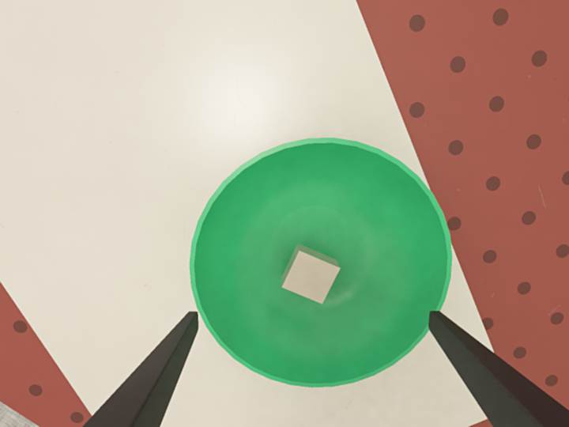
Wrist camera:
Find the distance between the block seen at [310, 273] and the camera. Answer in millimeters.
Around 252 millimeters.
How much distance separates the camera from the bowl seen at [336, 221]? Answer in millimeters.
Around 264 millimeters.
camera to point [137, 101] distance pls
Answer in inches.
Around 9.8 inches.
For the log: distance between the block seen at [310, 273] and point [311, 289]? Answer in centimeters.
Around 1.2 centimeters.
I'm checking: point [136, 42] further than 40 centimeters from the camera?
No.
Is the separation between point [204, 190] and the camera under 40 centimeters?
Yes.
